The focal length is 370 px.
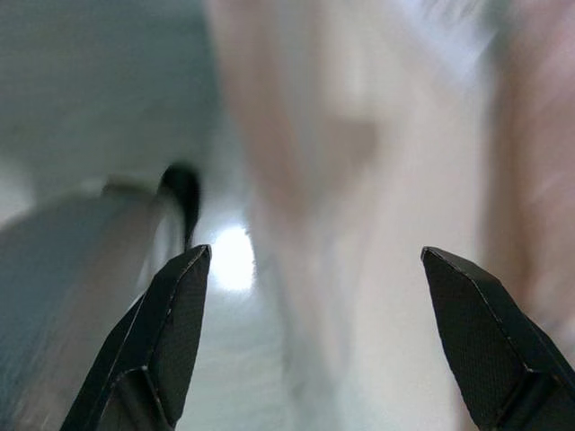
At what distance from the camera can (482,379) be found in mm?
79

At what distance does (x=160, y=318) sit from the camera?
0.246 feet

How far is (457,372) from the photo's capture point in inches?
3.52

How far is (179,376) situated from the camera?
0.264 ft

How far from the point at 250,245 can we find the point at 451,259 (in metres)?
0.56

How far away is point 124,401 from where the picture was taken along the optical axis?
6.6cm

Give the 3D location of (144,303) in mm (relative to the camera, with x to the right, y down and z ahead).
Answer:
(-31, 20, 78)

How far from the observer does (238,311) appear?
2.199ft

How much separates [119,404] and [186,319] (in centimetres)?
2.4

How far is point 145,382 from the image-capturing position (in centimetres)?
6.7

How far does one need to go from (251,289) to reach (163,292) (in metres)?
0.60

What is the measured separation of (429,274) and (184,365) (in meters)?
0.07

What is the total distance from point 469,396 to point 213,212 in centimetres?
59.3

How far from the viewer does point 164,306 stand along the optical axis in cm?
7.7

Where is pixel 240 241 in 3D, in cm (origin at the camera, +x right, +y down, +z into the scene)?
(-8.5, 5.3, 65.5)

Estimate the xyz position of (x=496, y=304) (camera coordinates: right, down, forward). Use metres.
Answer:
(0.047, 0.021, 0.082)

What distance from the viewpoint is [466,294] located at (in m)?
0.09
